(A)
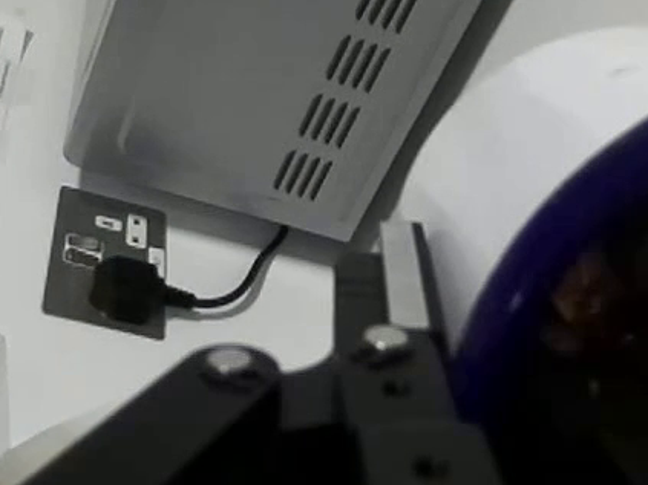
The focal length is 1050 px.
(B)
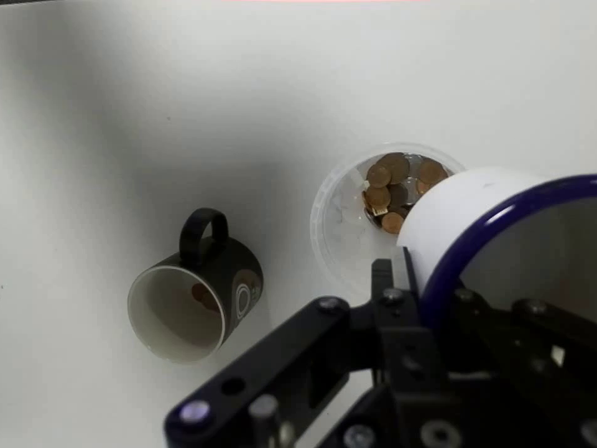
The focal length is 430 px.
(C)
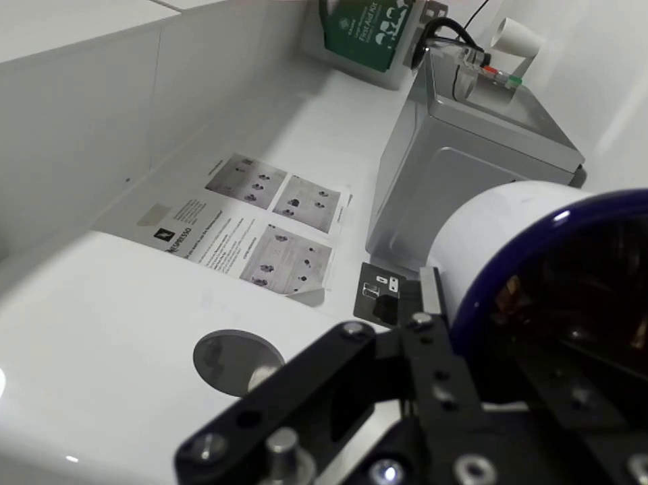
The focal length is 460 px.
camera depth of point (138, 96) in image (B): 41 cm
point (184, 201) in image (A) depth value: 83 cm
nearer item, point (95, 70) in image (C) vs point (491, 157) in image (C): point (95, 70) in image (C)
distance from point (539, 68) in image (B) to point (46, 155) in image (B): 47 cm
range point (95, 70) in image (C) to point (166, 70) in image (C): 21 cm
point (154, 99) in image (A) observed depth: 74 cm
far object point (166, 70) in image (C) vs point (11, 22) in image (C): point (166, 70) in image (C)
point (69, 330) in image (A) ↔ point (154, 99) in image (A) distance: 18 cm
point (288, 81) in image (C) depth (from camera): 148 cm
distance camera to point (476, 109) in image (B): 33 cm
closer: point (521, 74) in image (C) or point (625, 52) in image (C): point (625, 52) in image (C)
